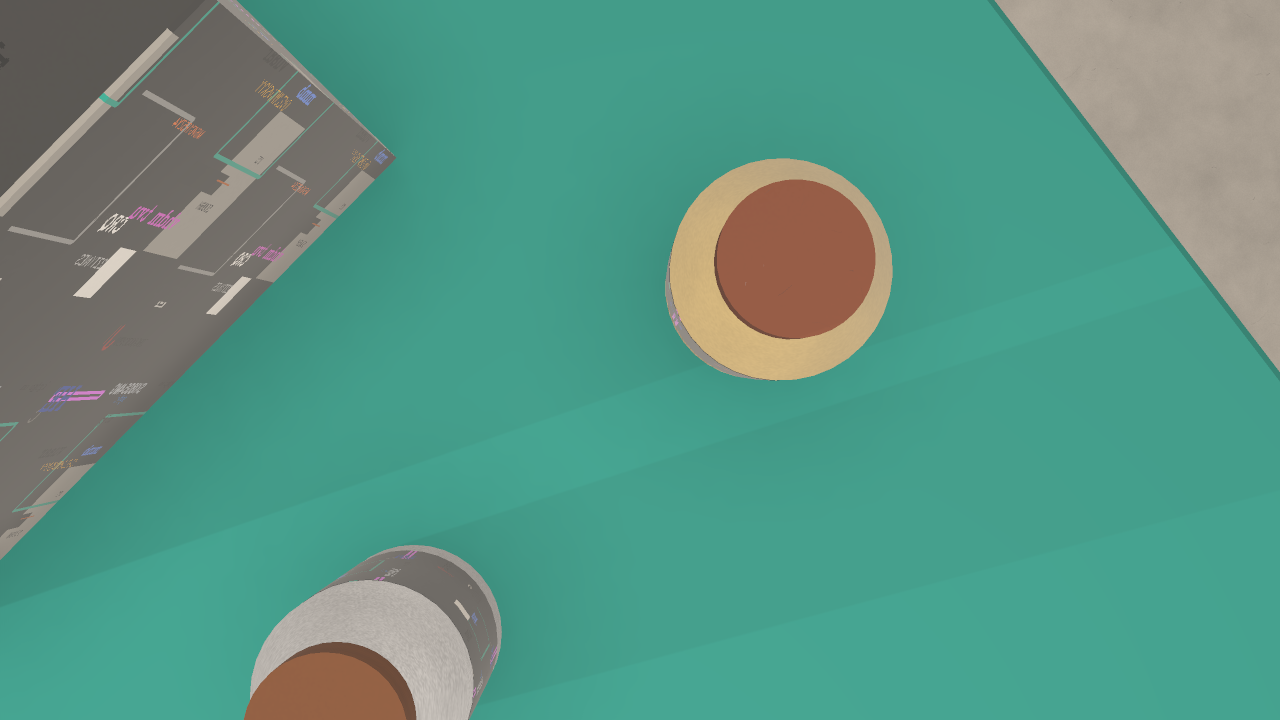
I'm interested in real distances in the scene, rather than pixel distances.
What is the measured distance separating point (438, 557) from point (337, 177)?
9.5cm

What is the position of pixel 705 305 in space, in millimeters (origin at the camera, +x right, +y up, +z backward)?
(13, 11, -371)

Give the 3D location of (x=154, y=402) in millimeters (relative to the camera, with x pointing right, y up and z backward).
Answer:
(-122, -11, -462)

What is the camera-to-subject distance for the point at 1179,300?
0.464m

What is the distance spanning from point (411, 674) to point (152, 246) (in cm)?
9.5

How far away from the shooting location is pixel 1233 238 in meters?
1.323

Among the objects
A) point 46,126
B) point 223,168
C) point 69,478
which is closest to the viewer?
point 46,126

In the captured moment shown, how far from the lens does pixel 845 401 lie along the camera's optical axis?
0.464 metres

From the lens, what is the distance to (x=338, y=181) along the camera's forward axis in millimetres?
430

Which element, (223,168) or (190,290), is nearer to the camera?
(223,168)

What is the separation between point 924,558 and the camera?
46.4 centimetres

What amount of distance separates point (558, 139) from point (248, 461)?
113 mm

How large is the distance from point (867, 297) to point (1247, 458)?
148 mm

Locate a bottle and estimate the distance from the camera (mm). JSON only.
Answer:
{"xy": [778, 271], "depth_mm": 347}

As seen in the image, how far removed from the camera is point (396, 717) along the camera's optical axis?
1.091ft

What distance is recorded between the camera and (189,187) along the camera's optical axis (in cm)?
33.3

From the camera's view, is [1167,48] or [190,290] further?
[1167,48]

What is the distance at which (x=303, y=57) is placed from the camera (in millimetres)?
464
